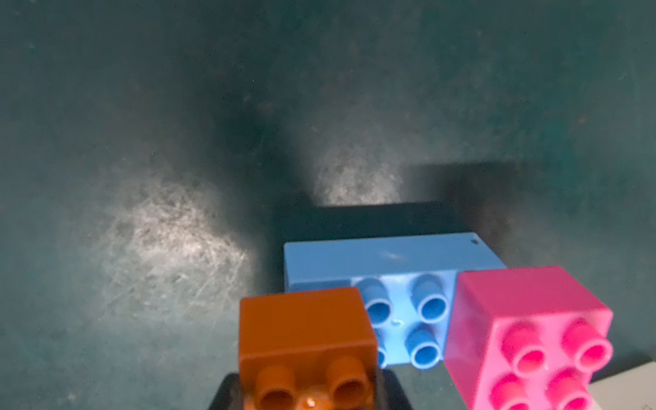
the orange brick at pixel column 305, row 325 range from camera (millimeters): 88
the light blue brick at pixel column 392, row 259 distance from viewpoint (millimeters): 112
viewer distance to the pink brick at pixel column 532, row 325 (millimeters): 99
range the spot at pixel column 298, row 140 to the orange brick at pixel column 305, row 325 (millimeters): 45
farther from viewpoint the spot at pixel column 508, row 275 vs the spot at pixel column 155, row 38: spot at pixel column 508, row 275
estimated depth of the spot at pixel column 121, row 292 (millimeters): 116
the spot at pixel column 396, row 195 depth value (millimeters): 117
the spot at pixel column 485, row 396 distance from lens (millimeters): 107
